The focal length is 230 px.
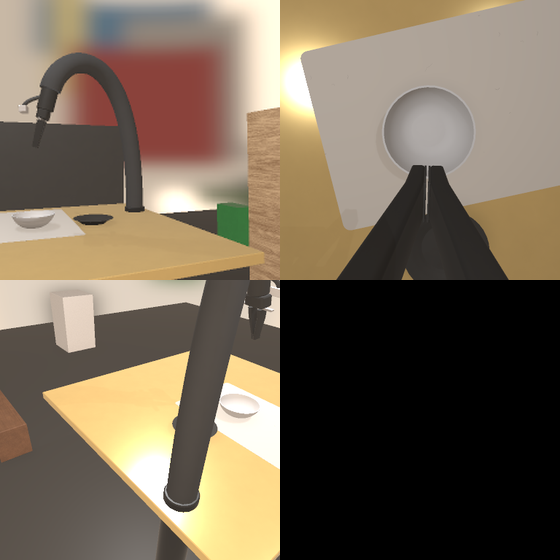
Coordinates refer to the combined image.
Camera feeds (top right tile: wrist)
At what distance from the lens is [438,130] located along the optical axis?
1.296 ft

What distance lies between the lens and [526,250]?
0.427 m

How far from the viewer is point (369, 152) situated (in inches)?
16.01

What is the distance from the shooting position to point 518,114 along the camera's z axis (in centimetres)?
39.2

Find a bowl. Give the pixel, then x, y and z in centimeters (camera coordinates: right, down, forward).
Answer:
[429, 130], at (1.5, -1.8, 39.5)

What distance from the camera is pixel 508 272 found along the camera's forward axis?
433mm

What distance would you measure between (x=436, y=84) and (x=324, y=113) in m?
0.199

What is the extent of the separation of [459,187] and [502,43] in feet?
0.842

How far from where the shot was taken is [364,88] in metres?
0.391

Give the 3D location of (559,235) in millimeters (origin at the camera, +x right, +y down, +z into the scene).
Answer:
(249, 169, 421)

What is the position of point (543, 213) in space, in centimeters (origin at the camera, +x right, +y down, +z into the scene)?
(21.9, 12.9, 41.6)

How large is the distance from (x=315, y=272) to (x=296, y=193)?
0.150 meters

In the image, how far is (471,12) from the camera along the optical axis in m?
0.370

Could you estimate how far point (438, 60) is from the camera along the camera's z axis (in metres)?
0.382
